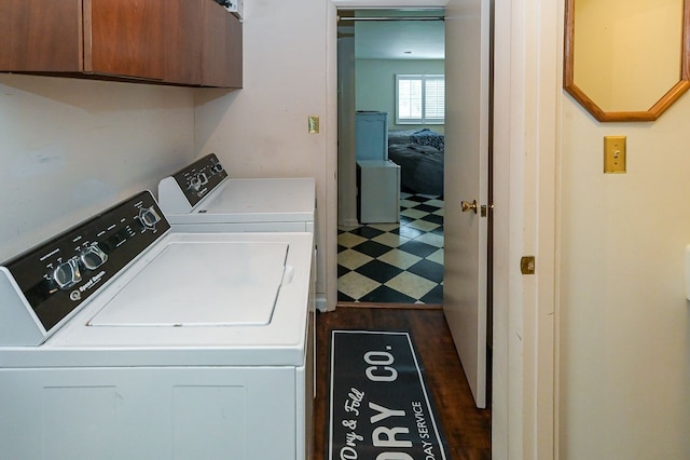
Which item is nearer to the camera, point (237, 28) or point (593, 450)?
point (593, 450)

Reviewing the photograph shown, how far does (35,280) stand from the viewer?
1.03 meters

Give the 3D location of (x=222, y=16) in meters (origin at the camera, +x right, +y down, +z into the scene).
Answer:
(-0.55, -0.96, 2.40)

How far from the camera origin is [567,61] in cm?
131

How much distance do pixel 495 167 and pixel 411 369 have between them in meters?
1.26

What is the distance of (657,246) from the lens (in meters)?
1.36

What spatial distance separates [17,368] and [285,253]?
78 cm

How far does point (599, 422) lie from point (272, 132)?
7.35ft

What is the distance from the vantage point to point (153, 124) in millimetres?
2230

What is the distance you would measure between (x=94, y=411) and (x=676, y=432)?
56.4 inches

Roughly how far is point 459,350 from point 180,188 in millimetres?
1486

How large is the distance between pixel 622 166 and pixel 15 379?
4.62 ft

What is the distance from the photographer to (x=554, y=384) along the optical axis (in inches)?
54.7

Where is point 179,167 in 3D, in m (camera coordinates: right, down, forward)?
(-0.82, -0.31, 2.65)

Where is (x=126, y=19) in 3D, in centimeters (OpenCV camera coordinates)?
(-53, -51, 129)

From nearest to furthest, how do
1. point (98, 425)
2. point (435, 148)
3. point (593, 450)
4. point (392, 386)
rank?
point (98, 425), point (593, 450), point (392, 386), point (435, 148)

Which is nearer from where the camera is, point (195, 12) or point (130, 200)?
point (130, 200)

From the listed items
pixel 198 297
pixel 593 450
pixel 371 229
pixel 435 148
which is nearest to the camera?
pixel 198 297

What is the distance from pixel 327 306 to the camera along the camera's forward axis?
322 cm

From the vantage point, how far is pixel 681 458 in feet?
4.71

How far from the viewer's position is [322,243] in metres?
3.18

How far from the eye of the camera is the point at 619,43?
1356 millimetres
